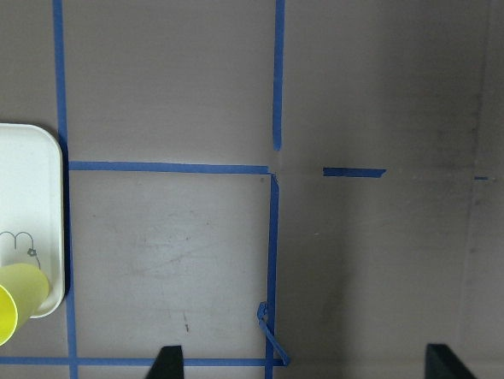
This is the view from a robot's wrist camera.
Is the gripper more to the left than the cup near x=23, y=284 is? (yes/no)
No.

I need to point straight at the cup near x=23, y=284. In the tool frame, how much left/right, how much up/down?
28 cm to the left / 5 cm down.

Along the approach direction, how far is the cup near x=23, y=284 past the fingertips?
Roughly 25 cm.

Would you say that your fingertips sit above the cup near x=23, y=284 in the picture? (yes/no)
No.

